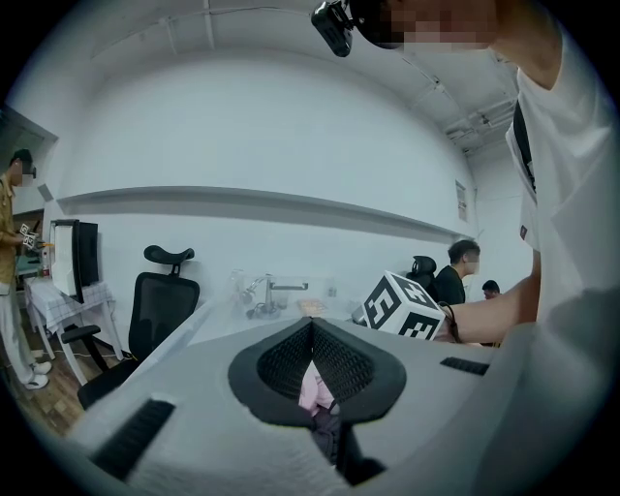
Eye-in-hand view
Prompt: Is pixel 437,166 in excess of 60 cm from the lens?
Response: yes

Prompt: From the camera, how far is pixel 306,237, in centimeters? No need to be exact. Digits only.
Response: 103

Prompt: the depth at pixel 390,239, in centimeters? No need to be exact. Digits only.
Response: 124

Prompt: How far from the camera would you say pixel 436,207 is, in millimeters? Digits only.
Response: 1255

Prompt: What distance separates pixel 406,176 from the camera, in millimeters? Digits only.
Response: 1118

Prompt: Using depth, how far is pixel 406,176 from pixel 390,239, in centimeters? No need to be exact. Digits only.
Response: 60

